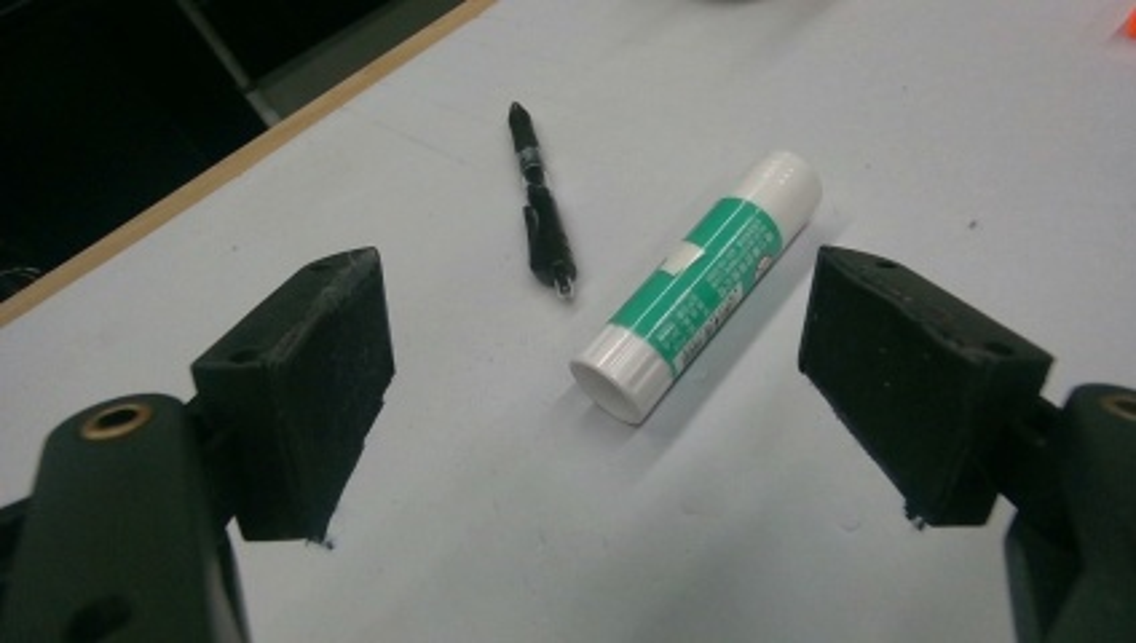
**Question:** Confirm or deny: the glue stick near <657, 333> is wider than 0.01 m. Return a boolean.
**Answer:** true

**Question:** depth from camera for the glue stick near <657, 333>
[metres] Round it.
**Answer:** Its depth is about 0.16 m.

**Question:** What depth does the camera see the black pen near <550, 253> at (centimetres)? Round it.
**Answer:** It's roughly 21 cm from the lens.

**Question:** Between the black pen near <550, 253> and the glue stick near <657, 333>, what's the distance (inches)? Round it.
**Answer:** Close to 3 in.

